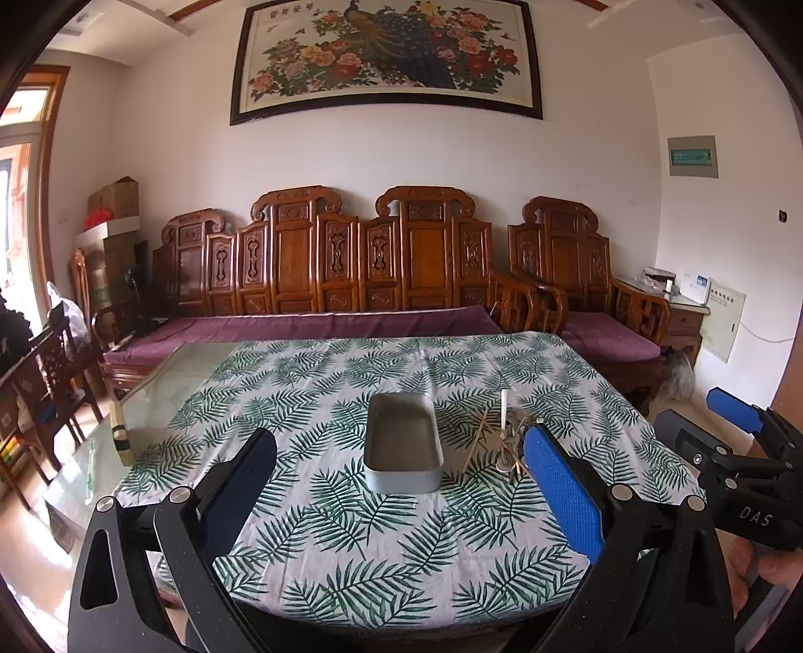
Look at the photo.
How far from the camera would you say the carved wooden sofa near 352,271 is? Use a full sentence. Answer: The camera is separated from the carved wooden sofa near 352,271 by 1559 millimeters.
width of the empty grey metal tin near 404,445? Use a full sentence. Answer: From the image, the width of the empty grey metal tin near 404,445 is estimated at 136 millimeters.
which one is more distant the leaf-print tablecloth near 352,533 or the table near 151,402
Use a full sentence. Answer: Comparing the table near 151,402 and the leaf-print tablecloth near 352,533, the more distant object is the table.
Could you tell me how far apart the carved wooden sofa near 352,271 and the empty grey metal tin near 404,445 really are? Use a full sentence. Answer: As the crow flies, the carved wooden sofa near 352,271 to the empty grey metal tin near 404,445 is 1187 millimeters.
